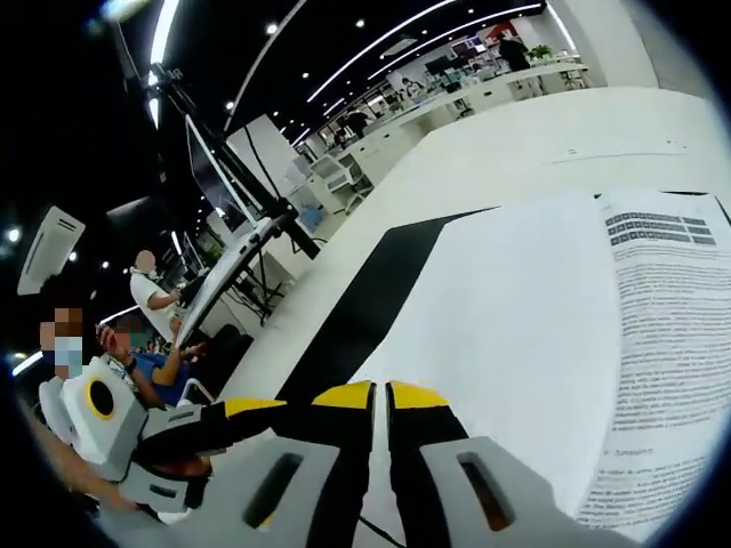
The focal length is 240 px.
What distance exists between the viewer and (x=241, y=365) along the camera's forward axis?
0.363m

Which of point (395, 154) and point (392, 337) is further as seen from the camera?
point (395, 154)

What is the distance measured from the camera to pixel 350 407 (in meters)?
0.081

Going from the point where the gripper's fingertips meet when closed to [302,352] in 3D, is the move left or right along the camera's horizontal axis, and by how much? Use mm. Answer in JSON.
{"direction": "left", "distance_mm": 94}

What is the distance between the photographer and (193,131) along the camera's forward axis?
245mm

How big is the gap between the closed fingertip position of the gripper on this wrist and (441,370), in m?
0.050

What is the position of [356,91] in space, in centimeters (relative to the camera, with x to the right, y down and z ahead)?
(-44.0, -449.7, 445.3)

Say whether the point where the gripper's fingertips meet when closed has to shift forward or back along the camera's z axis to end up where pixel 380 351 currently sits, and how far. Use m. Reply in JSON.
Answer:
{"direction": "forward", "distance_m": 0.078}

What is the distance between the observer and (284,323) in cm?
36.6

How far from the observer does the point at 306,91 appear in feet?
13.291

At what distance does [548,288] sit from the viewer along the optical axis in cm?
13.7

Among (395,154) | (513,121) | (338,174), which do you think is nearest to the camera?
(513,121)

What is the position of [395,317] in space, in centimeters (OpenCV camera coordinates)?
(1.9, 3.5, 22.5)

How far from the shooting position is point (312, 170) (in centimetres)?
307.1

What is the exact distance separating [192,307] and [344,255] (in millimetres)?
331

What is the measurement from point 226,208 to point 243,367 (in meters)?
0.307

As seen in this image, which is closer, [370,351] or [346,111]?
[370,351]

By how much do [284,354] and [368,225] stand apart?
0.271 meters

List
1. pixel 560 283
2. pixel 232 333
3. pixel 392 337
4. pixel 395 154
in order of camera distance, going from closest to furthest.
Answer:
pixel 560 283, pixel 392 337, pixel 232 333, pixel 395 154

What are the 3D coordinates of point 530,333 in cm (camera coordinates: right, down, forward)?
(9.7, 3.4, 12.6)

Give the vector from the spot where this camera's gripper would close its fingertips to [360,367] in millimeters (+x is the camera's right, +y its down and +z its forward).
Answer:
(-17, 16, 81)

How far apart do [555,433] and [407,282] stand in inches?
7.82

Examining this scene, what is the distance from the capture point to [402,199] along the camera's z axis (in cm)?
43.7

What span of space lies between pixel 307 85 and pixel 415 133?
3585mm

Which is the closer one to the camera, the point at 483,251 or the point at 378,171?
the point at 483,251

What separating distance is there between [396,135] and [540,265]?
2422 millimetres

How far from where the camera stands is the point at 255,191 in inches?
17.24
